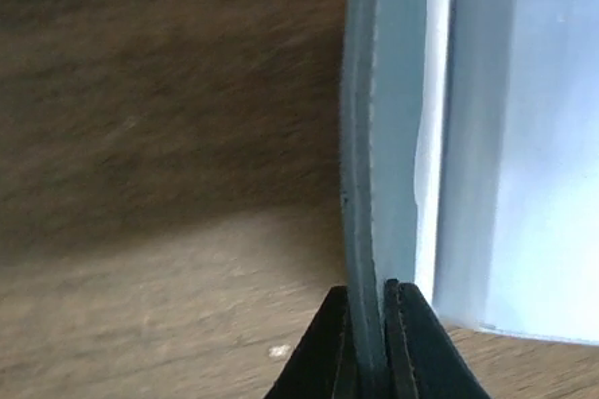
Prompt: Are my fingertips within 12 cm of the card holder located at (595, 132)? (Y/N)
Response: Y

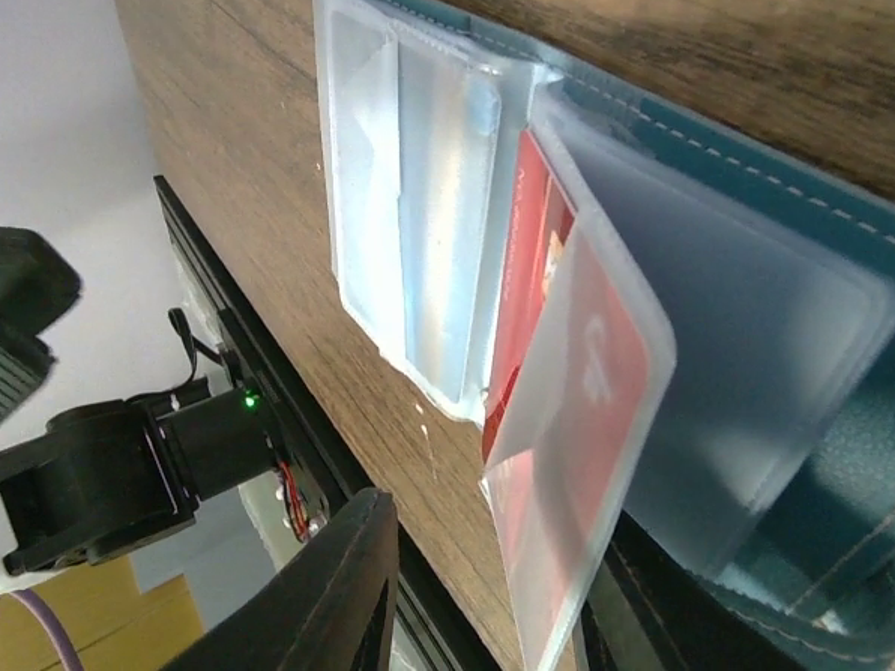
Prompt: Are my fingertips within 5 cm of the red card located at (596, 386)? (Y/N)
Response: Y

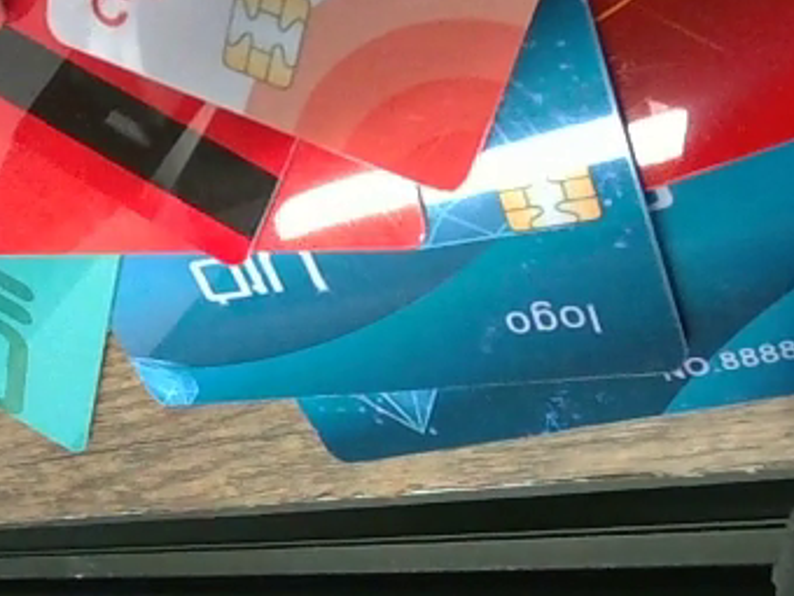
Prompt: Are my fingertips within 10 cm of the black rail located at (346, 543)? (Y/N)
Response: Y

